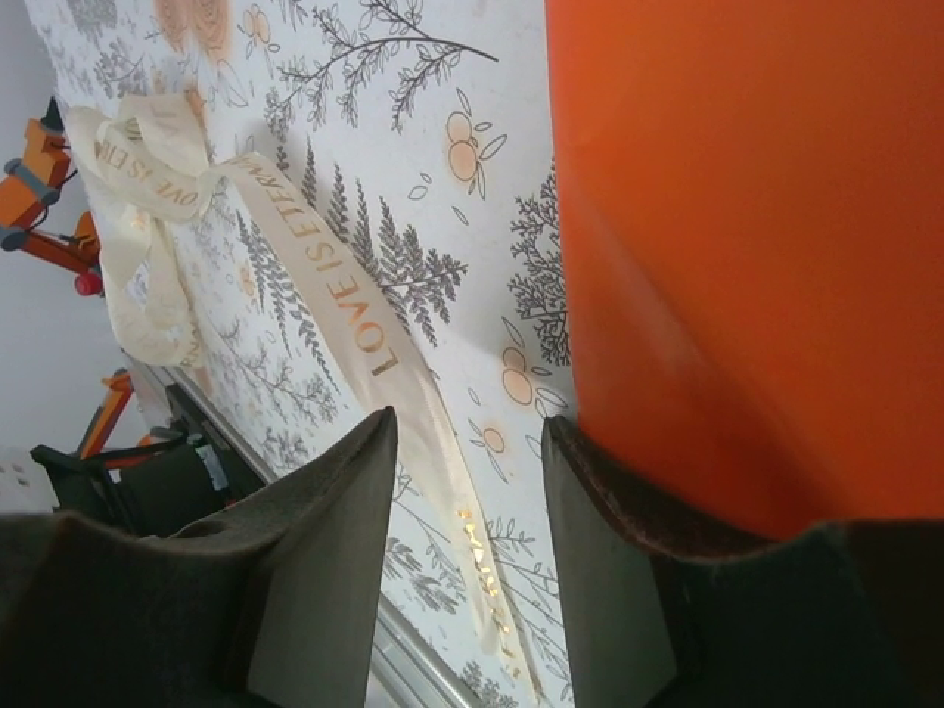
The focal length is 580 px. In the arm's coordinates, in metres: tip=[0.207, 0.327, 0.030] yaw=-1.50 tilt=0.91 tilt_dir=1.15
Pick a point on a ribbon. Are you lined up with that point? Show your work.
Ribbon: pixel (347, 310)
Where the gripper would land if lowered straight down: (515, 402)
Gap right in the picture ≈ -0.061 m
Gap up in the picture ≈ 0.011 m
Picture right, in the arm's axes = (cos(yaw), sin(yaw)) = (cos(-1.50), sin(-1.50)) = (0.071, -0.997)
Picture up, in the arm's axes = (-sin(yaw), cos(yaw)) = (0.997, 0.071)
Move = gap right · picture right + gap up · picture up = -0.061 · (0.071, -0.997) + 0.011 · (0.997, 0.071) = (0.007, 0.062) m
Goal = tip + move = (0.207, 0.327) + (0.007, 0.062) = (0.214, 0.389) m
Distance to move = √(0.007² + 0.062²) = 0.062 m
Lined up (within 0.02 m)? 0.062 ≥ 0.02, so no
